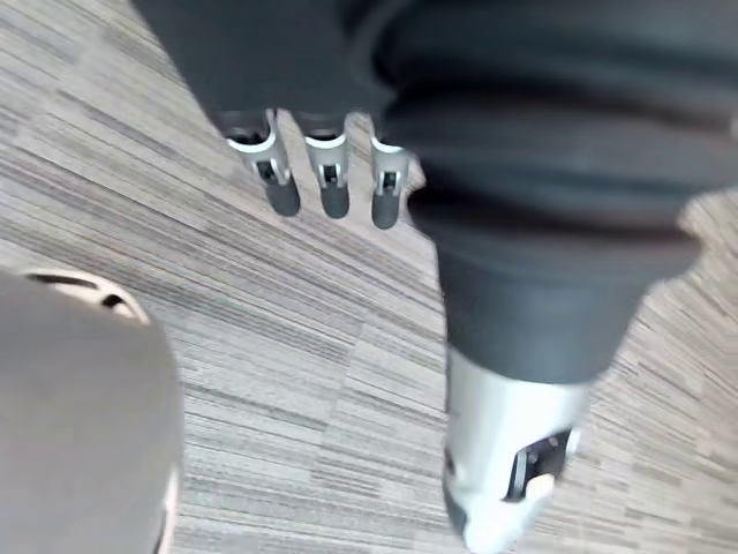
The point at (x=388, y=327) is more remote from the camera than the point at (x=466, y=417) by 0.533 m.
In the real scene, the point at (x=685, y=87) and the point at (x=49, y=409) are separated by 0.185 m, point to point.
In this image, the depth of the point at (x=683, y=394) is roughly 1.065 m.
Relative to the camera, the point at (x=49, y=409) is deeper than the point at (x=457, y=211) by 0.059 m.
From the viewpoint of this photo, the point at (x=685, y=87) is 0.047 m away.
